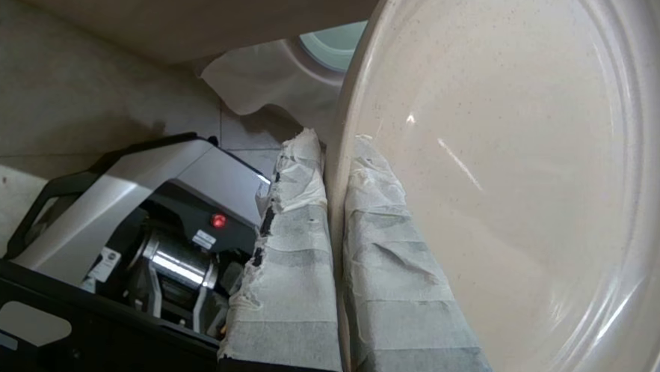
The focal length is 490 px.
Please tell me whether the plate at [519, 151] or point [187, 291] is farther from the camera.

point [187, 291]

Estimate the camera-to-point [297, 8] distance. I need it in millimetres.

around 383 millimetres

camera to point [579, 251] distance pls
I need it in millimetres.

around 210 millimetres

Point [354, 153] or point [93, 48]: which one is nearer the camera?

point [354, 153]

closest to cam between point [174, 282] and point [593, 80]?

point [593, 80]

